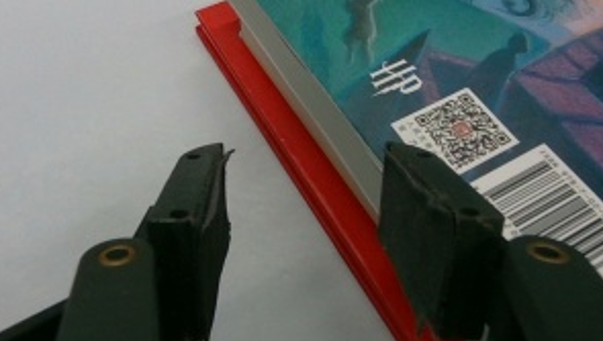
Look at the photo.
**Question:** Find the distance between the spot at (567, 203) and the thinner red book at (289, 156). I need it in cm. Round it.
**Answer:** 8

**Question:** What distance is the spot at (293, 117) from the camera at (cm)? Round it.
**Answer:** 16

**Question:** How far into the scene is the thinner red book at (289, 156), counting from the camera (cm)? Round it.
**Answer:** 16

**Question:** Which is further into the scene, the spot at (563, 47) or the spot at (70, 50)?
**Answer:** spot at (70, 50)

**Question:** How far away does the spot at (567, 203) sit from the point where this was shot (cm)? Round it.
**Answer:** 11

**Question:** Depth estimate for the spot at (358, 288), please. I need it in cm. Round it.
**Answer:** 14

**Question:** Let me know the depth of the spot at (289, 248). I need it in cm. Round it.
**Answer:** 15

